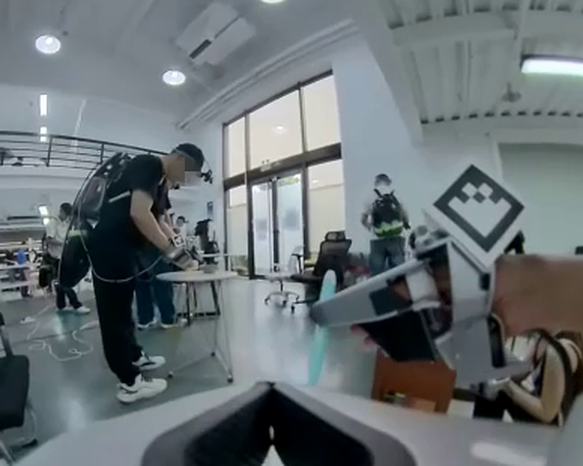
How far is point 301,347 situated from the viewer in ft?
5.628

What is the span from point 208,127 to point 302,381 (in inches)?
260.15

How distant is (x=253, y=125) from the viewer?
5365 mm

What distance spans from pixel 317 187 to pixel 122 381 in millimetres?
4203

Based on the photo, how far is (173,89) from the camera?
5178 mm

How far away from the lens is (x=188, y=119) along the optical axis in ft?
18.636

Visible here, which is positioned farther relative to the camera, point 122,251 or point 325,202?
point 325,202

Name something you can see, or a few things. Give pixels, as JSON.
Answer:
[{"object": "toothbrush", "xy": [320, 340]}]

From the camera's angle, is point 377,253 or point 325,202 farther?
point 325,202

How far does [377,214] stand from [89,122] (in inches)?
254.18

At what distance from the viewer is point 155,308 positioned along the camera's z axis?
80.83 inches

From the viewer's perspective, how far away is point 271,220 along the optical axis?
494.3cm

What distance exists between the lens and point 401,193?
11.017 ft

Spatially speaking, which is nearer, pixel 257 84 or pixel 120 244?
pixel 120 244

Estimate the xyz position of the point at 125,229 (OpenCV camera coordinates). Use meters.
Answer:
(-0.833, -0.045, 0.975)

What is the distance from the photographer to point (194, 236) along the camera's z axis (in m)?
5.284

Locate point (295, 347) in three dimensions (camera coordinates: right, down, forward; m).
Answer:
(0.048, 0.939, 1.710)

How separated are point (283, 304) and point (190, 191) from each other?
4.335 metres
